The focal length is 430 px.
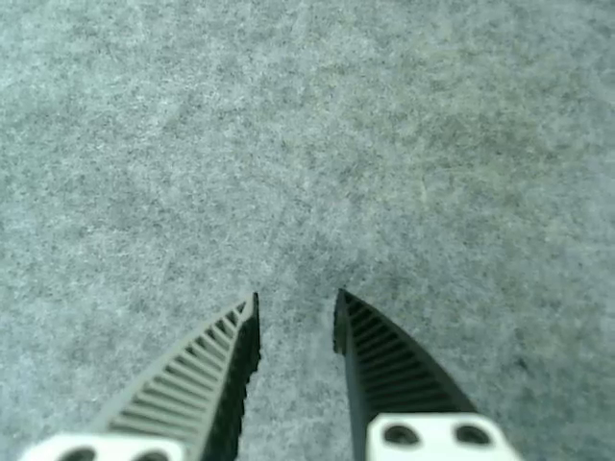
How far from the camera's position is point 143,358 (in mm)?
161

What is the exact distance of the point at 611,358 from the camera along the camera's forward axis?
157 millimetres

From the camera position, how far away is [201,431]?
7.8 centimetres

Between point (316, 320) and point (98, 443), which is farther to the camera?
point (316, 320)

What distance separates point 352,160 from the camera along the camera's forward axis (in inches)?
6.62

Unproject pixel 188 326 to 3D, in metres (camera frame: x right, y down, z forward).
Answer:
(-0.043, 0.036, 0.162)

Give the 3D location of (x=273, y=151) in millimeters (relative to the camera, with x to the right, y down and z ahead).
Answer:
(-12, -31, 170)

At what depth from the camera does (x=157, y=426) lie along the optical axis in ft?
0.261

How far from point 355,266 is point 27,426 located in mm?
133

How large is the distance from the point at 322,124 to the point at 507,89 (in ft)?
0.245

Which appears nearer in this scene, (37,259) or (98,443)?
(98,443)

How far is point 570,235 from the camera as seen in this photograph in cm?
16.3

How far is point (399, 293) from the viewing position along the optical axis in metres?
0.162

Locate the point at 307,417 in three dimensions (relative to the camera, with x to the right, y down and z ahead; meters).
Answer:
(0.001, 0.067, 0.156)

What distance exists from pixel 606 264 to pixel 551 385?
0.049 metres

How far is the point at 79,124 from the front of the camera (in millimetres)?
173

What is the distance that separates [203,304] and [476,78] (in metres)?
0.139

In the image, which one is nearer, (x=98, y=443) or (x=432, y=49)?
(x=98, y=443)

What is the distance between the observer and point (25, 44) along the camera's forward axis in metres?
0.178

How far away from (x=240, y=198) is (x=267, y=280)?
0.034 meters

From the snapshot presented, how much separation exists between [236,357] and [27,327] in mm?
108
